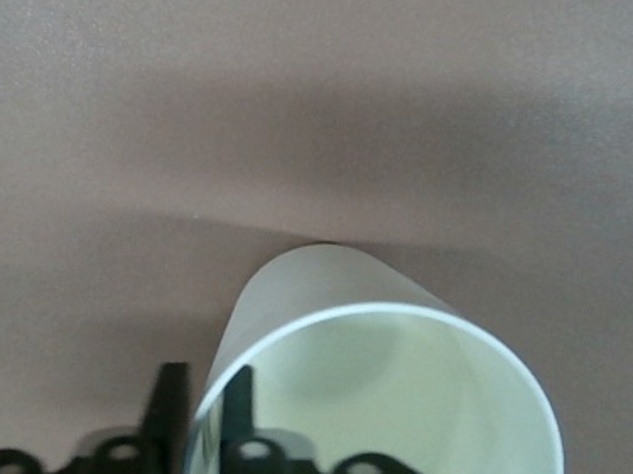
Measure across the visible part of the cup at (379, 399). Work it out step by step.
True size ≈ 7.5 cm
Edge pixels: (194, 414), (541, 386)
Size in pixels = √((541 − 194)² + (414 − 386)²) = 348 px
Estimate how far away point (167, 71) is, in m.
0.198
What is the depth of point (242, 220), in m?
0.206
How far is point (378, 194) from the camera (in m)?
0.206
